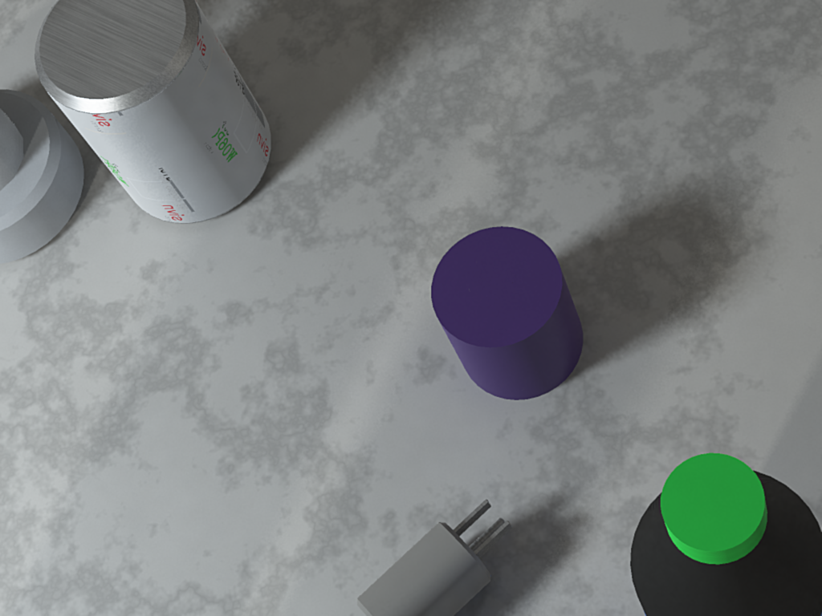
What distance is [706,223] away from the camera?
0.77 metres

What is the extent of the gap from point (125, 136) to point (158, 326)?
0.10 metres

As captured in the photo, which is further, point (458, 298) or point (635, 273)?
point (635, 273)

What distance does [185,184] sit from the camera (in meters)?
0.79

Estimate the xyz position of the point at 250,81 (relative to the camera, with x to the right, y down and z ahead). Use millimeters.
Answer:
(-77, -110, 854)

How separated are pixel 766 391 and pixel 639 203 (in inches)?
4.15

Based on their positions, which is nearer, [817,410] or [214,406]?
[817,410]

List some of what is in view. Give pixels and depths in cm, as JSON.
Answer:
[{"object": "bottle", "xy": [726, 545], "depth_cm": 50.6}, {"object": "plug", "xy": [435, 572], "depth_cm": 68.9}]

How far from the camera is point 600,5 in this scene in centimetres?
82.5

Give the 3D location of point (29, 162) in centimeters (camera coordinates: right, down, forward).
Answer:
(-17.8, -6.8, 82.1)

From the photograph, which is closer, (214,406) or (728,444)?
(728,444)

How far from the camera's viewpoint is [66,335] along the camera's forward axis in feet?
2.68

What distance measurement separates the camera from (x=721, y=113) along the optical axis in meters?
0.79

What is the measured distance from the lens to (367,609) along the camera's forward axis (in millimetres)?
689

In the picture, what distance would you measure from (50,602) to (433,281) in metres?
0.22

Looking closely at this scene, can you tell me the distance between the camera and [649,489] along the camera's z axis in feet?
2.37

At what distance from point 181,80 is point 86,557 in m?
0.21

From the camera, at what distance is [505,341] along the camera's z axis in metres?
0.70
